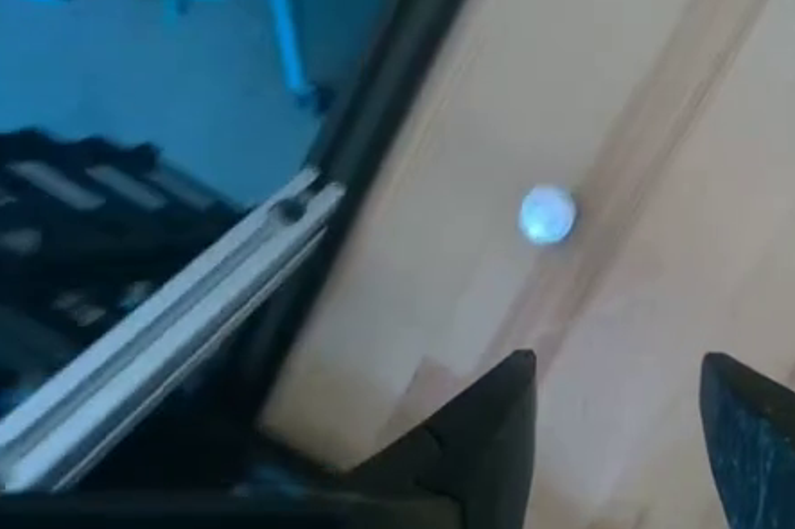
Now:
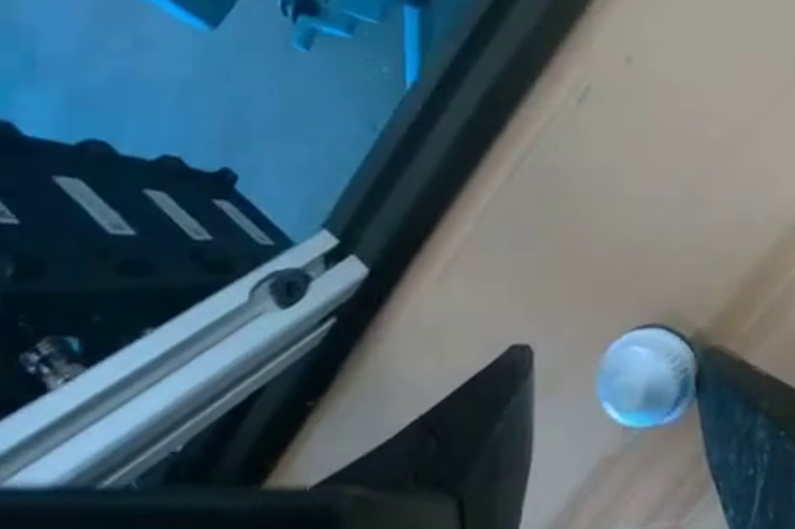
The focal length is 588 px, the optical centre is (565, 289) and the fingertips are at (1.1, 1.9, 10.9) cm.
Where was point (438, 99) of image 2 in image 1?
[374, 69]
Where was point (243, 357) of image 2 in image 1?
[264, 268]
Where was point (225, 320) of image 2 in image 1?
[253, 240]
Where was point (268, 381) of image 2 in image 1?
[281, 284]
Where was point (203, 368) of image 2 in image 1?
[234, 285]
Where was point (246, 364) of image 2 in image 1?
[265, 274]
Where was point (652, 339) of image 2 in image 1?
[545, 195]
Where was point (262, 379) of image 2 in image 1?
[274, 285]
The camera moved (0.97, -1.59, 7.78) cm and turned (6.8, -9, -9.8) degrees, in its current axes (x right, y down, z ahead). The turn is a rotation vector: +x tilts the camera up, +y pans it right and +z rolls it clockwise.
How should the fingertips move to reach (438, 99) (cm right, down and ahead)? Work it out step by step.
Same point in image 1: (374, 69)
Lens distortion: small
With the camera's turn undone = (374, 69) rotated by (-6.8, 9, 9.8) degrees = (508, 132)
Disparity in x = 508 - 438 = 70 px
Pixels from centre = 508 - 565 = -57 px
Depth = (focal length × move right - pixels from centre × move ahead) / disparity = (588 × 0.97 - (-57) × 7.78) / 70 = (570.36 - (-443.46)) / 70 = 1013.82 / 70 = 14.5 cm
Right of the camera = (x - centre x) × depth / focal length = (438 - 565) × 14.5 / 588 = -3.1 cm
Down from the camera = (y - centre y) × depth / focal length = (99 - 289) × 14.5 / 588 = -4.7 cm
From the fingertips = (right, down, depth) - fingertips = (-3.1, -4.7, 14.5) - (1.1, 1.9, 10.9) = (-4.2, -6.6, 3.6) cm
Between the fingers? no
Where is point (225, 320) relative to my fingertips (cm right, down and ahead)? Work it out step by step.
Same point in image 1: (253, 240)
Lens distortion: small
With the camera's turn undone = (253, 240) rotated by (-6.8, 9, 9.8) degrees = (370, 270)
Disparity in x = 370 - 225 = 145 px
Pixels from centre = 370 - 565 = -195 px
Depth = (focal length × move right - pixels from centre × move ahead) / disparity = (588 × 0.97 - (-195) × 7.78) / 145 = (570.36 - (-1517.1)) / 145 = 2087.46 / 145 = 14.4 cm
Right of the camera = (x - centre x) × depth / focal length = (225 - 565) × 14.4 / 588 = -8.3 cm
Down from the camera = (y - centre y) × depth / focal length = (320 - 289) × 14.4 / 588 = 0.8 cm
From the fingertips = (right, down, depth) - fingertips = (-8.3, 0.8, 14.4) - (1.1, 1.9, 10.9) = (-9.4, -1.1, 3.5) cm
Between the fingers? no
